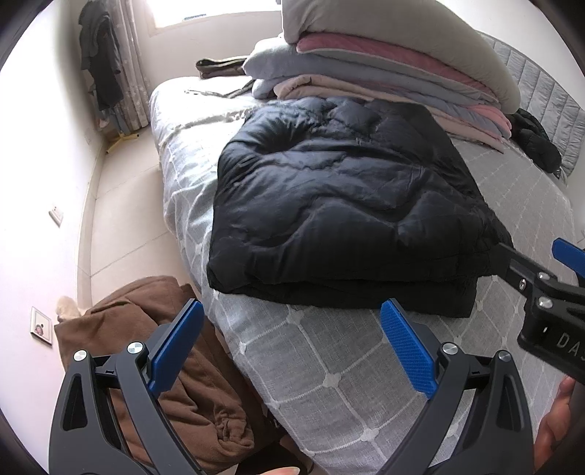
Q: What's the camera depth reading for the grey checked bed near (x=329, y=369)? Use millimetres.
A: About 174 mm.
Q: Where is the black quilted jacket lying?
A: The black quilted jacket is lying on the bed with the grey checked cover.
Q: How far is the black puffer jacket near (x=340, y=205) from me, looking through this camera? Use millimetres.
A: About 164 mm.
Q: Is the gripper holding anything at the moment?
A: No, it doesn't appear to be holding anything.
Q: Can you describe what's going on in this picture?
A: A folded black puffer jacket lies on a grey checked bed, with a stack of folded bedding behind it, a brown garment at the bedside and black gripper parts in the foreground.
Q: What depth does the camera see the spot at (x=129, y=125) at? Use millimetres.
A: About 1351 mm.
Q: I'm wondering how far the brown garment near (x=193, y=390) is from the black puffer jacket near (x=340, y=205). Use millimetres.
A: About 247 mm.
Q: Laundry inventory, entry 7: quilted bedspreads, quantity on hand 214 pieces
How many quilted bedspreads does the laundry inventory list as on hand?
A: 214 pieces
